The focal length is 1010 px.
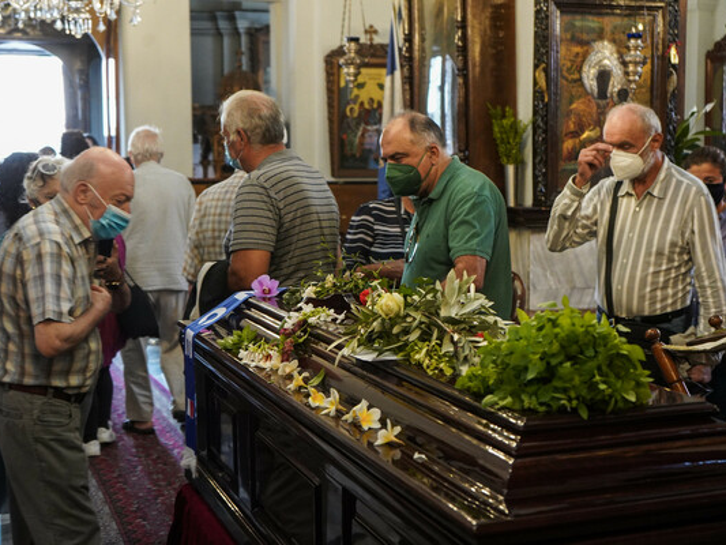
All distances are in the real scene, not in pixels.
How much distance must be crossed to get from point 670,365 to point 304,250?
5.22 feet

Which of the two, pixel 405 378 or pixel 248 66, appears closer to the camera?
pixel 405 378

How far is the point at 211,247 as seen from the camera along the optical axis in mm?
5216

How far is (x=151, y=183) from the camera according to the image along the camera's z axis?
245 inches

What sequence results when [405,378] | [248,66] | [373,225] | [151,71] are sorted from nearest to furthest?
1. [405,378]
2. [373,225]
3. [151,71]
4. [248,66]

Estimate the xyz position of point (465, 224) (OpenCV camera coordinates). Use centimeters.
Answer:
(33, -16, 326)

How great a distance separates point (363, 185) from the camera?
11962 millimetres

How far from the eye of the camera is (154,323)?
3949mm

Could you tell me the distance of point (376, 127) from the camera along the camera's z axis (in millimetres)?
12030

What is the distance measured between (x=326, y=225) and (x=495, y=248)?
26.9 inches

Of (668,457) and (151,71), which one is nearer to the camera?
(668,457)

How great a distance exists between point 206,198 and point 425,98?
11.7 feet

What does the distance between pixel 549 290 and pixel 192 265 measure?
3245 millimetres

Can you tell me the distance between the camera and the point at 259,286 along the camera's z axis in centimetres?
330

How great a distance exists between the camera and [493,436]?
164 cm

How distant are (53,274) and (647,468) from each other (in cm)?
198

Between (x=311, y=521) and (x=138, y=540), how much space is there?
229cm

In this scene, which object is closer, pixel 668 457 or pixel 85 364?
pixel 668 457

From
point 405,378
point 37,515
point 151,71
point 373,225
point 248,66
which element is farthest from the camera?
point 248,66

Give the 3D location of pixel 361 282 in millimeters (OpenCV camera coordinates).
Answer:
(-4, 31, 3032)

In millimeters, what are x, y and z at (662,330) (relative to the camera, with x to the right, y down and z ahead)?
(1052, 203, 3527)

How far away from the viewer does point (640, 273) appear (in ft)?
11.7

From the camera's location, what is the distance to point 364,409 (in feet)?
6.48
